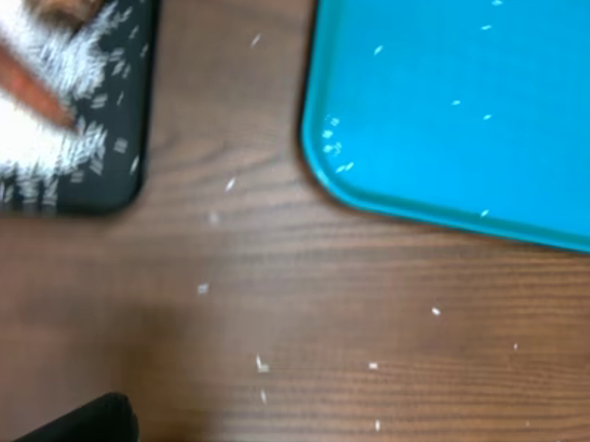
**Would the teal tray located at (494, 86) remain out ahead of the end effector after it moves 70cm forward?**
nope

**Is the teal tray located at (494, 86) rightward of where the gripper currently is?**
yep

